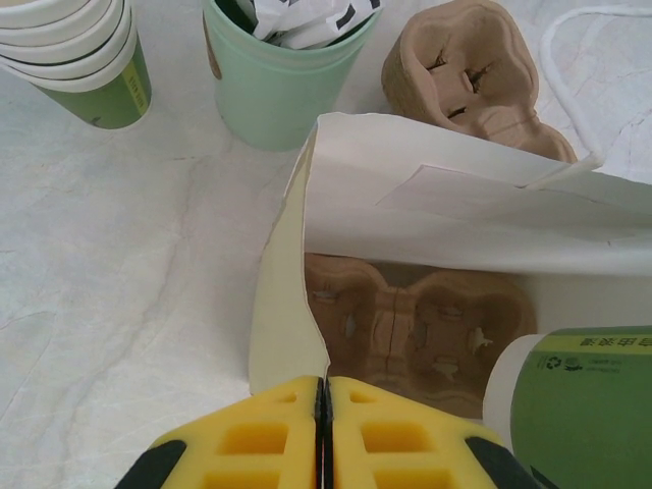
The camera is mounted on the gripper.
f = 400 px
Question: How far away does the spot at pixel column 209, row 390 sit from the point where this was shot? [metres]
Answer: around 0.331 m

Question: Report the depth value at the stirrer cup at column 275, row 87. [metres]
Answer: around 0.245 m

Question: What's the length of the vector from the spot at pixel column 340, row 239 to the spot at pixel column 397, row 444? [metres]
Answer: around 0.200 m

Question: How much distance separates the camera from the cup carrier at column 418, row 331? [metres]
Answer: around 0.328 m

